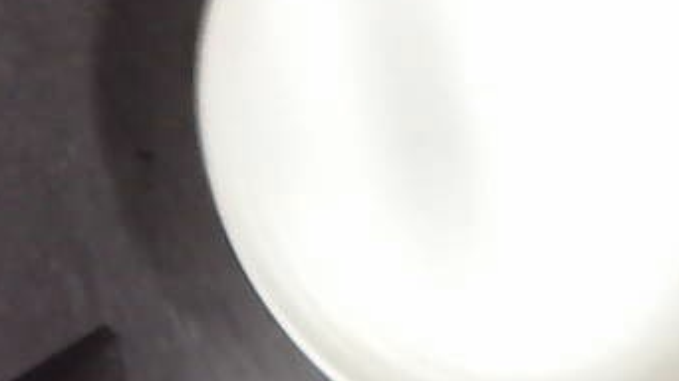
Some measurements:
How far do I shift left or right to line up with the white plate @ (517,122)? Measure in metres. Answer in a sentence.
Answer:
The side offset from the fingertips to the white plate @ (517,122) works out to 0.032 metres to the right.
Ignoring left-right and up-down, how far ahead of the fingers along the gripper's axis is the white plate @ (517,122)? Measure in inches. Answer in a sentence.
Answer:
Along the gripper's pointing direction, the white plate @ (517,122) lies ahead of the fingertips by 6.6 inches.
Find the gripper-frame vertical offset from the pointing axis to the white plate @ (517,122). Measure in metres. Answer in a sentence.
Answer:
The gripper's vertical error to the white plate @ (517,122), expressed in its own frame, is 0.028 metres down.
